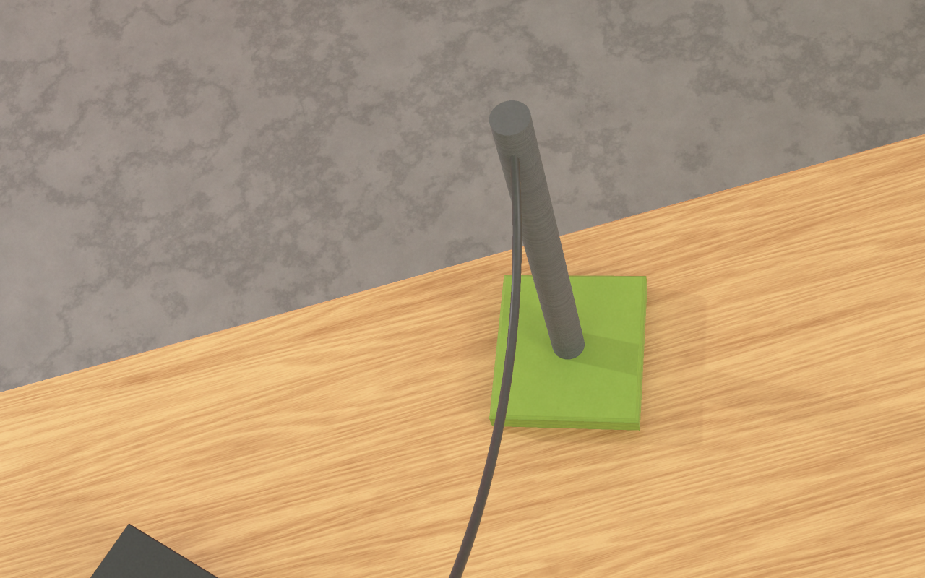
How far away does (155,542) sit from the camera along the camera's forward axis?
0.820m

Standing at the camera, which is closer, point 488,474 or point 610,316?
point 488,474

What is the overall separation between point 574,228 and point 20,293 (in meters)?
0.724

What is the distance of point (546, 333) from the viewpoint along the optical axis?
0.867 meters

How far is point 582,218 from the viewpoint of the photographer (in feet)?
5.986

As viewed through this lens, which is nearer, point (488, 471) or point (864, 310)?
point (488, 471)

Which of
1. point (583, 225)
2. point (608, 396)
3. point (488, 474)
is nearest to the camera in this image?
point (488, 474)

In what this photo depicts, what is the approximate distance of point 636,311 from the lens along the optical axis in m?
0.863

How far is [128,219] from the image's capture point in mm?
1946

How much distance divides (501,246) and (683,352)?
0.972 metres

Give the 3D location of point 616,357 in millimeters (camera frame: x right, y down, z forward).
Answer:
(88, 40, 851)

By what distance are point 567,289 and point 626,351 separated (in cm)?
8.1

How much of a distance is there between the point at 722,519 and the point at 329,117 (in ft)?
4.105

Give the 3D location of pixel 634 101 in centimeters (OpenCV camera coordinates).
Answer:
(22.1, -24.0, 189.3)

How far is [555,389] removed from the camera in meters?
0.848

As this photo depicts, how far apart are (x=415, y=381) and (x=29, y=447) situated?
9.57 inches

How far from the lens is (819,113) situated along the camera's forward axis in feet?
6.023

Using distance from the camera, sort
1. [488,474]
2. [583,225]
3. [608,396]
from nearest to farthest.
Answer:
[488,474] → [608,396] → [583,225]

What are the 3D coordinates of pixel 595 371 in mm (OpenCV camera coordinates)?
(76, 48, 849)

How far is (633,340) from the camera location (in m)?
0.854

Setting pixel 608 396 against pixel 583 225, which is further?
pixel 583 225

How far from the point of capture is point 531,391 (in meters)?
0.850

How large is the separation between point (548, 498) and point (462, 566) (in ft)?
0.922
